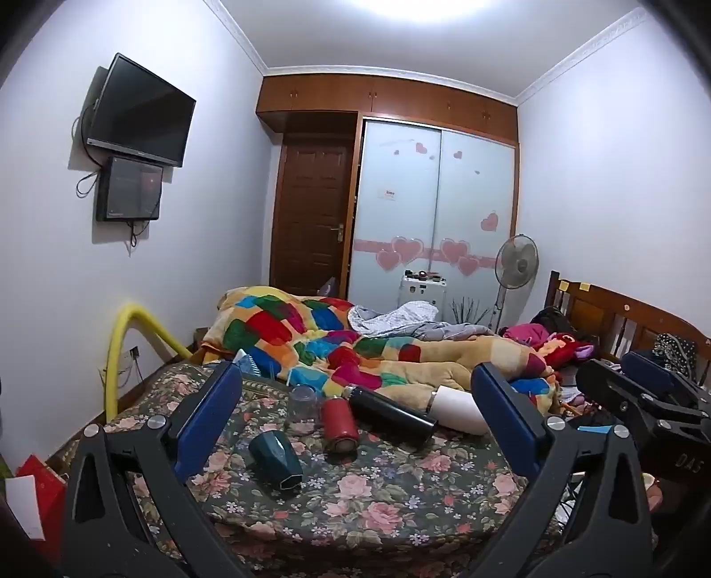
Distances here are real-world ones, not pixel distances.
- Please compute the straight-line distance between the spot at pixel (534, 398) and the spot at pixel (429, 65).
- Estimated: 254.5 centimetres.
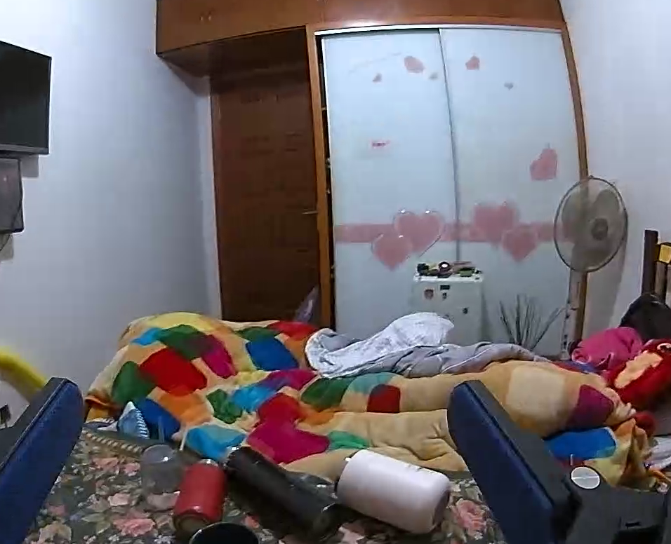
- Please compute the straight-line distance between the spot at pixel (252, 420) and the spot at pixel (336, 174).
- Estimated: 167.7 centimetres.
